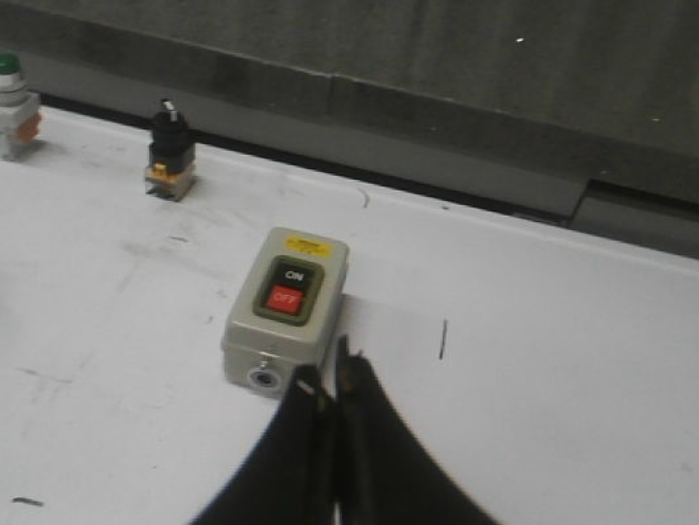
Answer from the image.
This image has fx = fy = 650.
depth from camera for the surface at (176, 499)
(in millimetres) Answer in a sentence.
The surface at (176, 499) appears at a camera distance of 331 mm.
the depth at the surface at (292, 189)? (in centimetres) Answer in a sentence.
The depth of the surface at (292, 189) is 54.7 cm.
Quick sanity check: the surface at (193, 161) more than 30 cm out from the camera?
Yes.
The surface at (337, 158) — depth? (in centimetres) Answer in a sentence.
The depth of the surface at (337, 158) is 57.2 cm.
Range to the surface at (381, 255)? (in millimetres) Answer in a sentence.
In this image, the depth of the surface at (381, 255) is roughly 500 mm.
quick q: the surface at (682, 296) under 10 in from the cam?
No.
